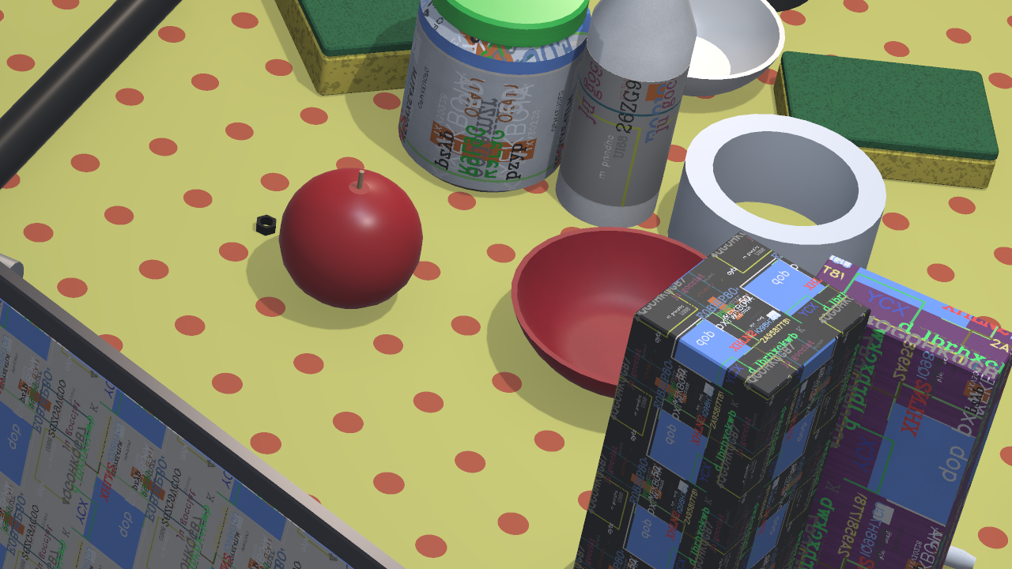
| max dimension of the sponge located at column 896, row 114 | 12 centimeters |
